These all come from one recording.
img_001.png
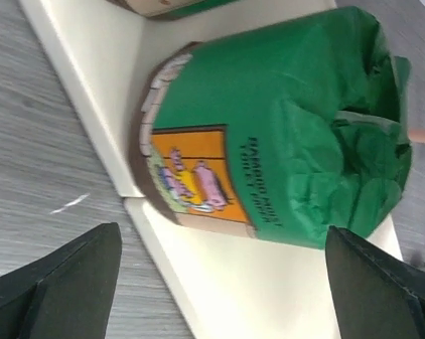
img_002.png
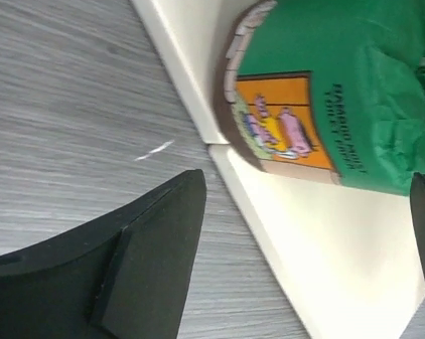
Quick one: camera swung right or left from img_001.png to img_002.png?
left
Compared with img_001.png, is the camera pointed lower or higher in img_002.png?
lower
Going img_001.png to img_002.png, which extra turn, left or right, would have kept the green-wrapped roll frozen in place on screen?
right
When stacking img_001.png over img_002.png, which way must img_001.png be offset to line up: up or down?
up
